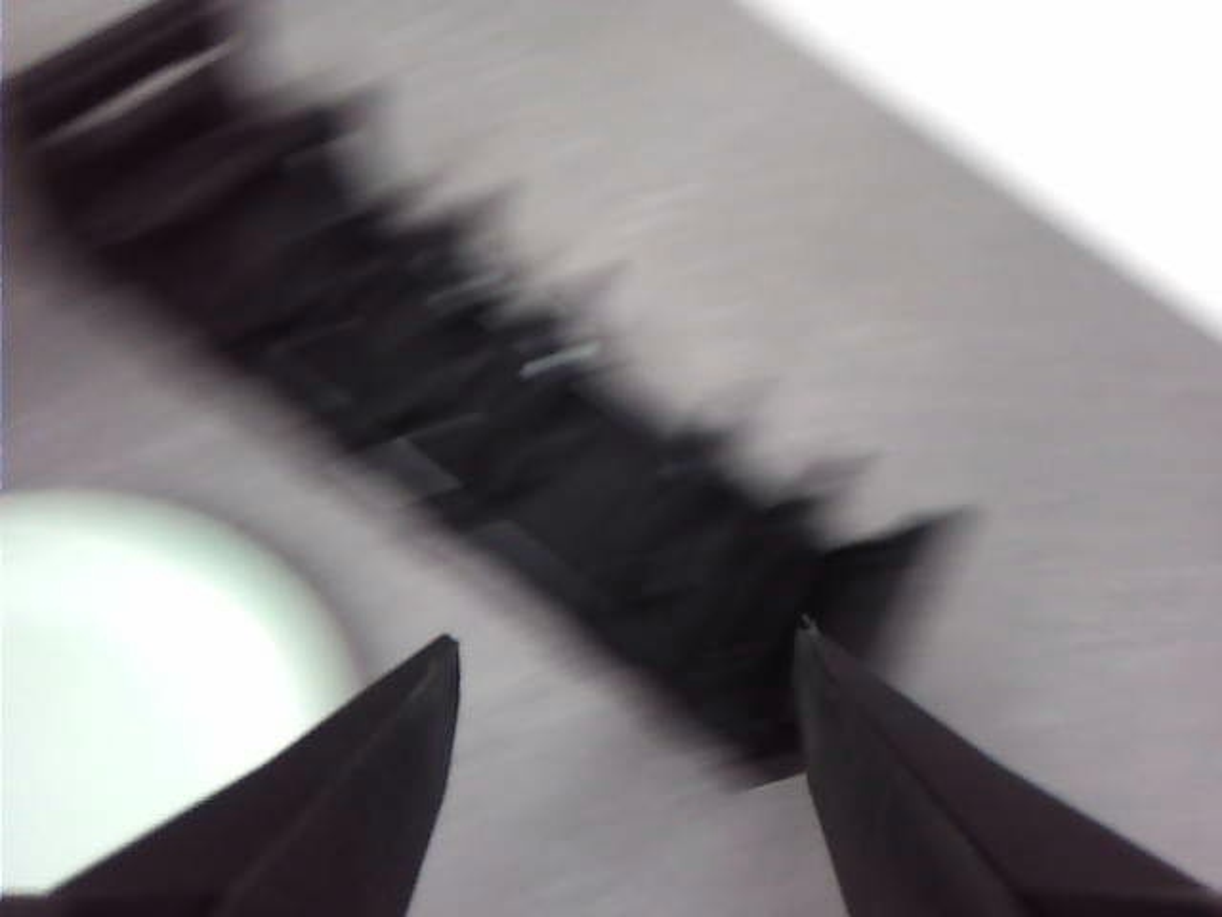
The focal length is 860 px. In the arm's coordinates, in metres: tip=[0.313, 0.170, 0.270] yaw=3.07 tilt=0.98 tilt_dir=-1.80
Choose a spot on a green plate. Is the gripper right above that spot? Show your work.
Green plate: pixel (155, 650)
Where the gripper would land: (470, 889)
Offset right in the picture ≈ -0.127 m
Offset up in the picture ≈ 0.074 m
Picture right, in the arm's axes = (cos(yaw), sin(yaw)) = (cos(3.07), sin(3.07)) = (-0.997, 0.072)
Picture up, in the arm's axes = (-sin(yaw), cos(yaw)) = (-0.072, -0.997)
Move = offset right · picture right + offset up · picture up = -0.127 · (-0.997, 0.072) + 0.074 · (-0.072, -0.997) = (0.121, -0.083) m
Target = tip + move = (0.313, 0.170) + (0.121, -0.083) = (0.434, 0.087) m
Length of the move = √(0.121² + (-0.083)²) = 0.147 m
Lined up (within 0.02 m)? 0.147 ≥ 0.02, so no
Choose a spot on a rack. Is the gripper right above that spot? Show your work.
Rack: pixel (518, 440)
Where the gripper would land: (470, 889)
Offset right in the picture ≈ -0.002 m
Offset up in the picture ≈ 0.176 m
Picture right, in the arm's axes = (cos(yaw), sin(yaw)) = (cos(3.07), sin(3.07)) = (-0.997, 0.072)
Picture up, in the arm's axes = (-sin(yaw), cos(yaw)) = (-0.072, -0.997)
Move = offset right · picture right + offset up · picture up = -0.002 · (-0.997, 0.072) + 0.176 · (-0.072, -0.997) = (-0.011, -0.176) m
Target = tip + move = (0.313, 0.170) + (-0.011, -0.176) = (0.302, -0.006) m
Length of the move = √((-0.011)² + (-0.176)²) = 0.176 m
Lined up (within 0.02 m)? 0.176 ≥ 0.02, so no
